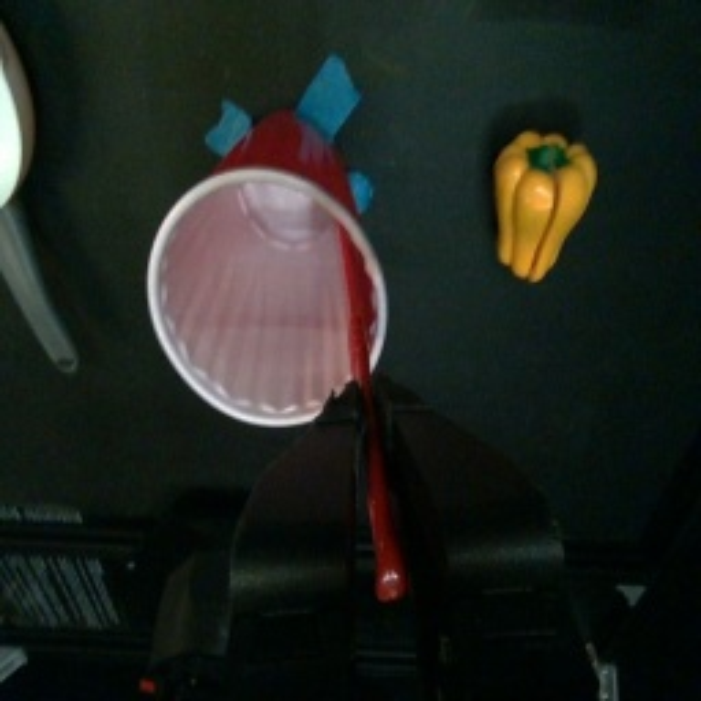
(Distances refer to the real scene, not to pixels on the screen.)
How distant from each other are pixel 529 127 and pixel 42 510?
1.656 ft

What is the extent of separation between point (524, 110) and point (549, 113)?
0.015 metres

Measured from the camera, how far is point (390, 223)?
0.285 m

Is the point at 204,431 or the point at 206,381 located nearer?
the point at 206,381

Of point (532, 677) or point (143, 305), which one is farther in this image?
point (143, 305)

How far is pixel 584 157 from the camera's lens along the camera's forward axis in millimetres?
228

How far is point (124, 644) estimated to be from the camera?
538 mm

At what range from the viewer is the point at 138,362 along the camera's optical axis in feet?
1.117

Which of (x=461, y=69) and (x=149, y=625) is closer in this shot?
(x=461, y=69)

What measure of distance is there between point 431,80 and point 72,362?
274 mm

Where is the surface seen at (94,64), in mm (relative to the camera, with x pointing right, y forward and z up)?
(-147, 245, 124)

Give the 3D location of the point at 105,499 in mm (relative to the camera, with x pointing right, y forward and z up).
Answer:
(-240, 419, -109)

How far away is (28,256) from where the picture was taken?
26.4 cm

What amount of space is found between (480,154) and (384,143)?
0.195 feet

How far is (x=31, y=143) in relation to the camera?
241 mm

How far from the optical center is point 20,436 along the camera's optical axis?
38.2 centimetres

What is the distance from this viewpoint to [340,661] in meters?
0.066

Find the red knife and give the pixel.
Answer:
[360, 302]
